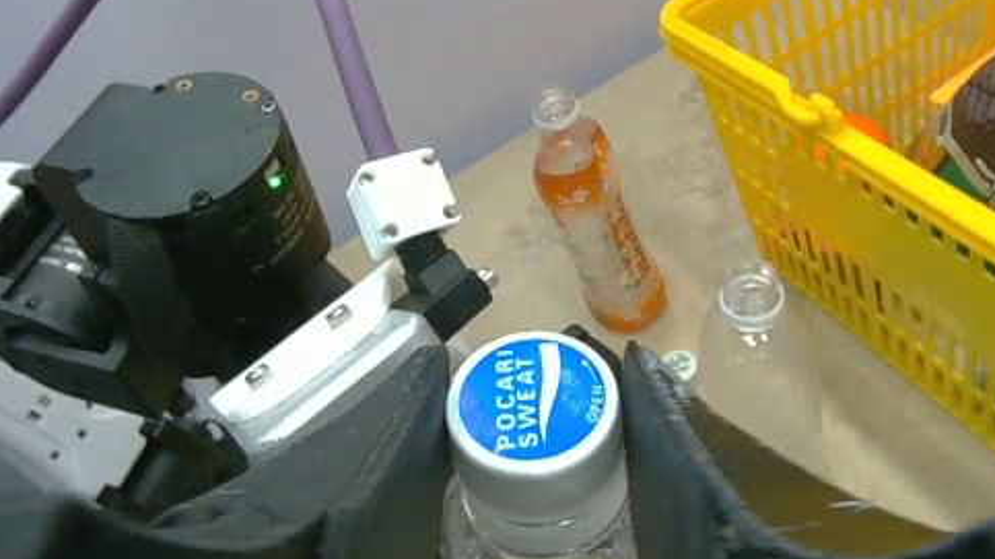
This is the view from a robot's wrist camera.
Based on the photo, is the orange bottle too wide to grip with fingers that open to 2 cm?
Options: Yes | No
Yes
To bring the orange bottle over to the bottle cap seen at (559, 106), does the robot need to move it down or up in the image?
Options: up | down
up
